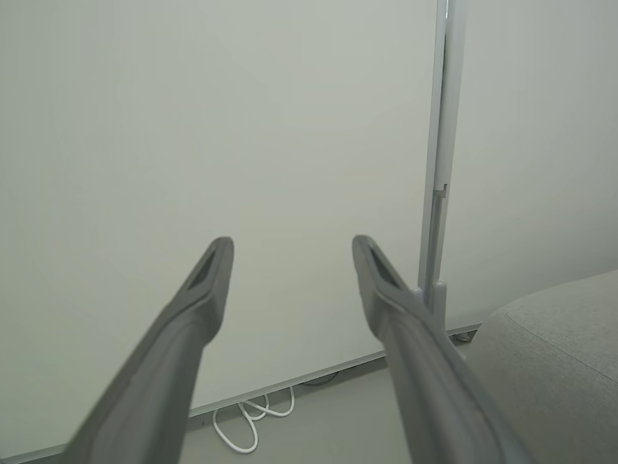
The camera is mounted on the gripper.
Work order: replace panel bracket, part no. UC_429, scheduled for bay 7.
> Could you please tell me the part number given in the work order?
UC_429
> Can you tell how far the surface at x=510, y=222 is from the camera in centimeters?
88.0
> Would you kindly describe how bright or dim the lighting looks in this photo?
Rather dim and soft
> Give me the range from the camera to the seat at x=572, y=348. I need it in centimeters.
43.4
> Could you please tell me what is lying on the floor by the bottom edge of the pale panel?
A looped white cable
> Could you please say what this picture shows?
Two grey gripper fingers point towards a plain pale panel, with a white cord on the floor and a rounded grey upholstered item at the right.
